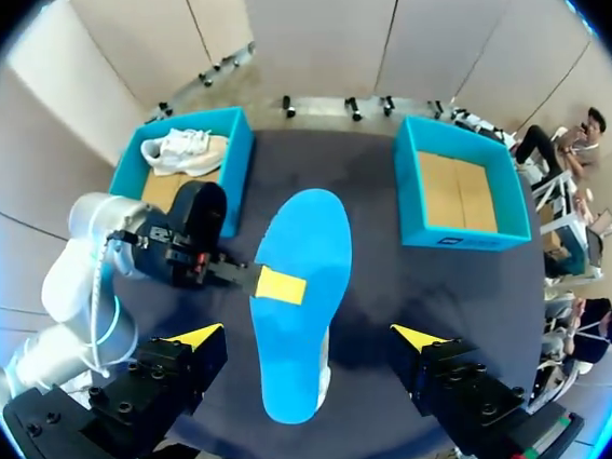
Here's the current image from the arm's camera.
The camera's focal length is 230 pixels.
Range to the insole near 299,251? Give it in cm. Leave out the unit. Answer: 20.5
The insole near 299,251 is how far from pixel 453,280? Give it in cm. Leave out the unit. Answer: 50.1
Could you figure out which of pixel 241,378 and pixel 382,145 is farther away? Answer: pixel 382,145
Range to pixel 453,280? Give it in cm. Leave out the unit. Answer: 49.5
